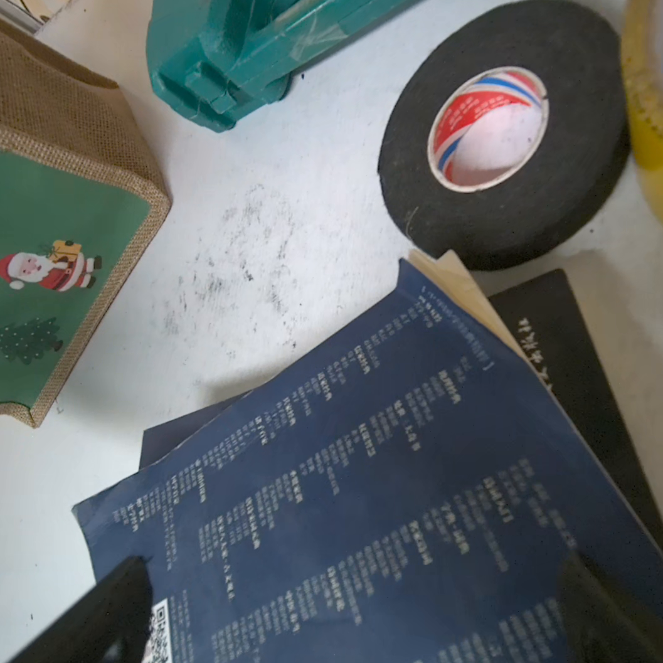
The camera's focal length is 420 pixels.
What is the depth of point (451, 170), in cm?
16.5
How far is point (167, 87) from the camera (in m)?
0.24
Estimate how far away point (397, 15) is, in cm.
20.6
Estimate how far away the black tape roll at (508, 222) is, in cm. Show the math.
True size ≈ 8.8 cm
Opposite edges: (489, 12), (514, 265)
Size in pixels = √((514 − 489)² + (265 − 12)²) = 254 px
Distance from the camera = focal length × true size / size in pixels = 420 × 8.8 / 254 = 14.6 cm
